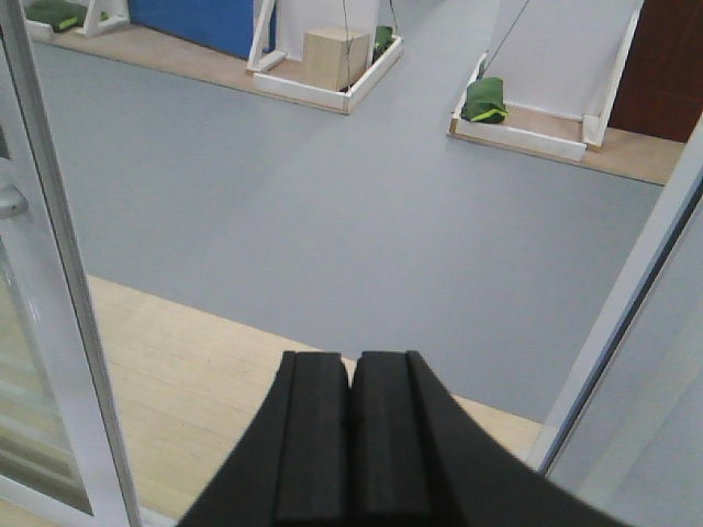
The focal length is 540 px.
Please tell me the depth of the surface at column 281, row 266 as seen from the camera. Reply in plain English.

The camera is 1.73 m from the surface at column 281, row 266.

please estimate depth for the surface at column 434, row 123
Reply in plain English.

Approximately 2.73 m.

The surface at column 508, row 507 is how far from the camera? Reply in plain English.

Around 0.07 m.

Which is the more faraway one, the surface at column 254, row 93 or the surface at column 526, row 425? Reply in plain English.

That's the surface at column 254, row 93.

